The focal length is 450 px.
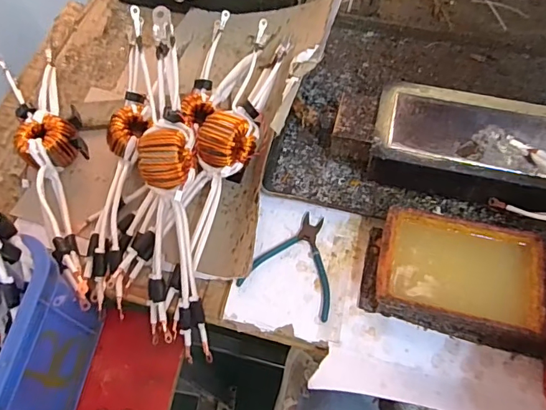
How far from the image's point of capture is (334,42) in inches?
32.18

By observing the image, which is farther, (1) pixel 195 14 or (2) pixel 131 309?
(1) pixel 195 14

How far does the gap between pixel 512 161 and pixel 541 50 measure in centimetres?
33.8

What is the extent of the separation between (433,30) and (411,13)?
7.9cm

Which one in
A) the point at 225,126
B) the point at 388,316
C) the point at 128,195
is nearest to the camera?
the point at 388,316

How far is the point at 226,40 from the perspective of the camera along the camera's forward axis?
854 millimetres

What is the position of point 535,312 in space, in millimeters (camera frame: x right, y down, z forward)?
(312, 127, 521)

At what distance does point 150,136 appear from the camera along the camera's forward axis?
60.9 cm

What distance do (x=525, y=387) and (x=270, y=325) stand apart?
1.058ft

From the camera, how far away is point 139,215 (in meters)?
0.660

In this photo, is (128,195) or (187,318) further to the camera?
(128,195)

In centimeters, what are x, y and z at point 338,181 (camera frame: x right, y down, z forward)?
(10.0, -3.7, 68.3)

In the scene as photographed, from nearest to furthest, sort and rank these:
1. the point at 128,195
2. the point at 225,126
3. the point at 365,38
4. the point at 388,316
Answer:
the point at 388,316
the point at 225,126
the point at 128,195
the point at 365,38

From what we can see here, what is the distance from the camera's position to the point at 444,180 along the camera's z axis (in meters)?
0.609

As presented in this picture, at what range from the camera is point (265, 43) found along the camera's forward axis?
2.594 ft

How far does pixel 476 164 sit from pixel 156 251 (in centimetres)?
45.1

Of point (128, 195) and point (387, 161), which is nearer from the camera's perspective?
point (387, 161)

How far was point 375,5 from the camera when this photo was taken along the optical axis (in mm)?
885

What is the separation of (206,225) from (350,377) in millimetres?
276

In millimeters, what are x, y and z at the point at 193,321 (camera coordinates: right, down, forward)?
(-108, 160, 618)

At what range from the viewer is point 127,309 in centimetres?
67.6

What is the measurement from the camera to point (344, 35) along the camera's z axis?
0.821 metres

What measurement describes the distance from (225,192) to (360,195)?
0.696ft
